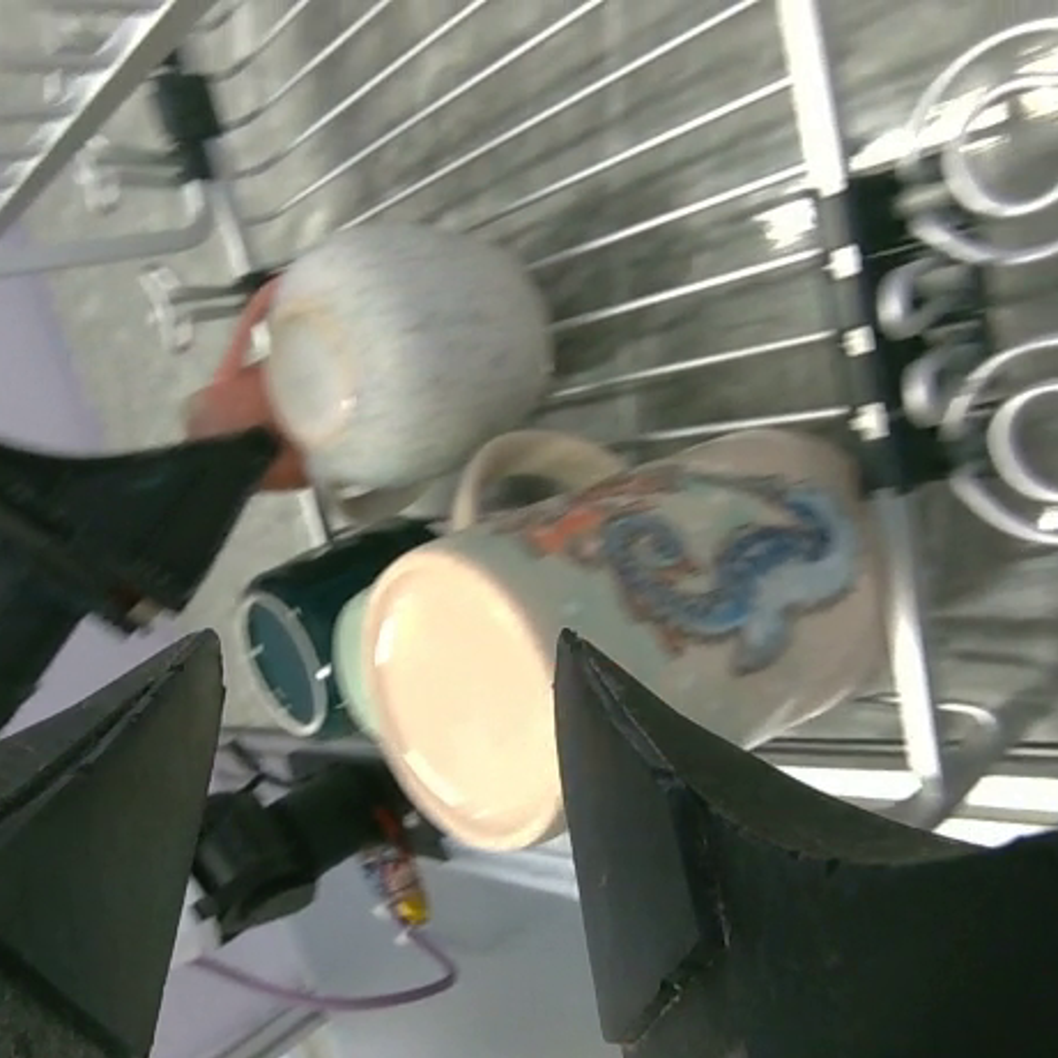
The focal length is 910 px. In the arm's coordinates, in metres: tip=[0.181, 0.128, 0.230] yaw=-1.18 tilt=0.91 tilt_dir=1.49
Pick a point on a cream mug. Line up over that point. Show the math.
Cream mug: pixel (716, 564)
Spot straight below the gripper: (853, 426)
Gap right in the picture ≈ -0.002 m
Gap up in the picture ≈ -0.022 m
Picture right, in the arm's axes = (cos(yaw), sin(yaw)) = (cos(-1.18), sin(-1.18)) = (0.381, -0.925)
Picture up, in the arm's axes = (-sin(yaw), cos(yaw)) = (0.925, 0.381)
Move = gap right * picture right + gap up * picture up = -0.002 * (0.381, -0.925) + (-0.022) * (0.925, 0.381) = (-0.021, -0.007) m
New position = tip + move = (0.181, 0.128) + (-0.021, -0.007) = (0.160, 0.121) m
Length of the move = sqrt((-0.021)^2 + (-0.007)^2) = 0.022 m
Lined up before moving (within 0.02 m)? 0.022 >= 0.02, so no
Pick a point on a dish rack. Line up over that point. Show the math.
Dish rack: pixel (716, 242)
Spot straight below the gripper: (853, 426)
Gap right in the picture ≈ -0.091 m
Gap up in the picture ≈ 0.026 m
Picture right, in the arm's axes = (cos(yaw), sin(yaw)) = (cos(-1.18), sin(-1.18)) = (0.381, -0.925)
Picture up, in the arm's axes = (-sin(yaw), cos(yaw)) = (0.925, 0.381)
Move = gap right * picture right + gap up * picture up = -0.091 * (0.381, -0.925) + 0.026 * (0.925, 0.381) = (-0.011, 0.094) m
New position = tip + move = (0.181, 0.128) + (-0.011, 0.094) = (0.170, 0.222) m
Length of the move = sqrt((-0.011)^2 + 0.094^2) = 0.095 m
Lined up before moving (within 0.02 m)? 0.095 >= 0.02, so no
